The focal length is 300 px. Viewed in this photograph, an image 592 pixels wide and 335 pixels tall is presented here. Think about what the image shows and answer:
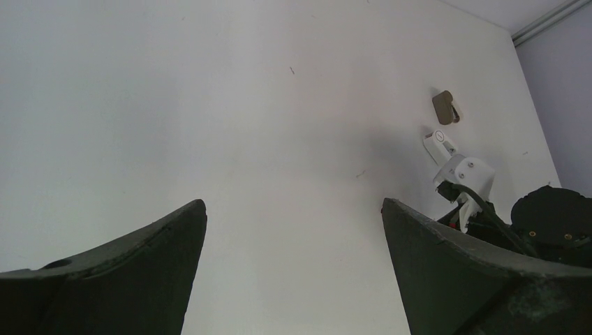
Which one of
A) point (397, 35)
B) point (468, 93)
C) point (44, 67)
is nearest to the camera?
point (44, 67)

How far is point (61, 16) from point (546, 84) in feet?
3.42

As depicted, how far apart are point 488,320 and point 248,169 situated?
331 mm

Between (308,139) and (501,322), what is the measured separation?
1.241 ft

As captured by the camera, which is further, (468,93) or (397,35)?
(468,93)

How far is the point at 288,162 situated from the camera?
0.41 meters

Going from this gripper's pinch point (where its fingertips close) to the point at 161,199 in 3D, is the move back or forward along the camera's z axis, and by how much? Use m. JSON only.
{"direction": "forward", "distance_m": 0.176}

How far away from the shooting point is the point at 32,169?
0.28 meters

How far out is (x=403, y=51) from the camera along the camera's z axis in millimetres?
593

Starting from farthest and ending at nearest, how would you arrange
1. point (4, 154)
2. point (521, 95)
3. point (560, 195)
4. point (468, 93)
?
point (521, 95) → point (468, 93) → point (4, 154) → point (560, 195)

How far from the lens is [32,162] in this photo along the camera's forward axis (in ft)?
0.93

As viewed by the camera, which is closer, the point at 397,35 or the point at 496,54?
the point at 397,35

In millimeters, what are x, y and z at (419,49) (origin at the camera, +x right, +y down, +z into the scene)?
(252, -250, 621)

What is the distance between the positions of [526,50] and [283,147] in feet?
2.81

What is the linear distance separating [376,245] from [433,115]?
29.6 cm

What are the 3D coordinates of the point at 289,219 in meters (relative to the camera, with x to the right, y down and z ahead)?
(-0.012, 0.063, 0.385)

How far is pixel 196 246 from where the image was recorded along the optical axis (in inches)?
5.21

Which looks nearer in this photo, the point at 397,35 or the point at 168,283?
the point at 168,283

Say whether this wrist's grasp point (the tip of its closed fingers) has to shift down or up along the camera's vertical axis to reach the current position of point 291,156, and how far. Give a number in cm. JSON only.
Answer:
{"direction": "up", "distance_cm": 3.6}

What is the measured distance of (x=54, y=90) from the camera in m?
0.31

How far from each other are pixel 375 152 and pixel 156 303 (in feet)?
1.40

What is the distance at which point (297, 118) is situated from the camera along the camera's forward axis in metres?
0.43

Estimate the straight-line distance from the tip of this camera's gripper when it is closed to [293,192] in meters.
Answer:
0.25

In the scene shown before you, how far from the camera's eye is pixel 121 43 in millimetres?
355

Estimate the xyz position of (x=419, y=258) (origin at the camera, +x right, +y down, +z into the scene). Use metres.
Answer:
(0.042, 0.031, 0.106)

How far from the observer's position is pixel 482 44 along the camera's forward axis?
751mm

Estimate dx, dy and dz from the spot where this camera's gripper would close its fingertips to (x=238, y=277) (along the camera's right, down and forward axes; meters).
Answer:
(-0.065, 0.103, 0.189)
